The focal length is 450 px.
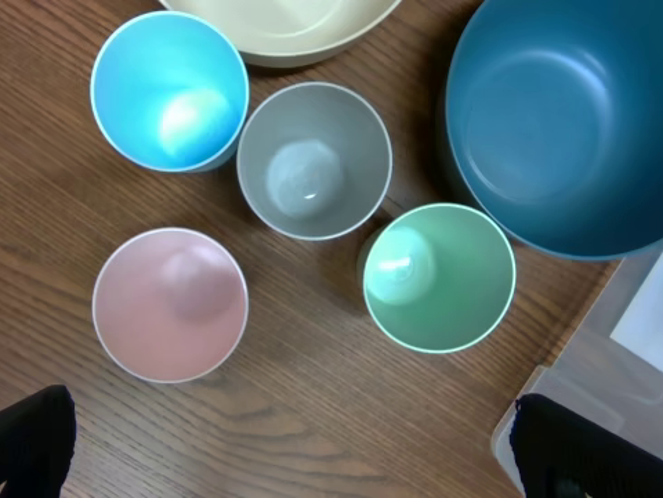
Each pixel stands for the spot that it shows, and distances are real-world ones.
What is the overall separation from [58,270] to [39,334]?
4.5 cm

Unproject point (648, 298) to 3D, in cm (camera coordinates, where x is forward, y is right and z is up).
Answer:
(32.8, 22.1, -3.4)

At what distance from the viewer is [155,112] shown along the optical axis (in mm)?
281

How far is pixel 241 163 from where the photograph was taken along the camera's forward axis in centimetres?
21.8

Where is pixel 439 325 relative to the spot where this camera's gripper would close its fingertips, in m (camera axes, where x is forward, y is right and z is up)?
(0.167, 0.070, -0.010)

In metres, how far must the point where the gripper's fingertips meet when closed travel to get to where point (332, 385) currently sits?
0.225

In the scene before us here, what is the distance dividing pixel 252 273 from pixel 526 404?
22.9 centimetres

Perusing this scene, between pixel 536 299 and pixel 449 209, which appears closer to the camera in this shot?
pixel 449 209

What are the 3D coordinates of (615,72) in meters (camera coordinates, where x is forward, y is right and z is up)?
(0.311, 0.189, 0.118)

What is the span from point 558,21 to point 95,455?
0.423 m

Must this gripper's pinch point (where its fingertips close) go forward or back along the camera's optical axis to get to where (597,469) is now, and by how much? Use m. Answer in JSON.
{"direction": "back", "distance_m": 0.022}

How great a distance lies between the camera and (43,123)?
0.283 m

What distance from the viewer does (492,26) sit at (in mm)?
279

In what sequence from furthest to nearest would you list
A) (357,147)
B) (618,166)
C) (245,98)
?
(618,166) → (357,147) → (245,98)

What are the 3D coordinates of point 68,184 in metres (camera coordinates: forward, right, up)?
(0.286, -0.176, 0.043)

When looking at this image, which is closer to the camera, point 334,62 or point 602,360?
point 334,62

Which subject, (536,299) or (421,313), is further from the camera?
(536,299)

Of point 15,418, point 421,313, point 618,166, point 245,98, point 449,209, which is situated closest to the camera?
point 15,418

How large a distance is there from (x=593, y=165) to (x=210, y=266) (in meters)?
0.271

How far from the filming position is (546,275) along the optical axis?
1.065ft

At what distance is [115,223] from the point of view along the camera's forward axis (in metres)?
0.291

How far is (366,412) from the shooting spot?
31.5 cm

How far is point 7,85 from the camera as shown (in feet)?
0.916

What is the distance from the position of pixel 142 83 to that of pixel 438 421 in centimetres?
29.3

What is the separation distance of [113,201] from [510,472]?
33.5 centimetres

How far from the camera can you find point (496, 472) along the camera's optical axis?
0.327 meters

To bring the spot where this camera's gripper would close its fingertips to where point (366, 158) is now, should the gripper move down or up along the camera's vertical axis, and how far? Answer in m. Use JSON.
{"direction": "up", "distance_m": 0.085}
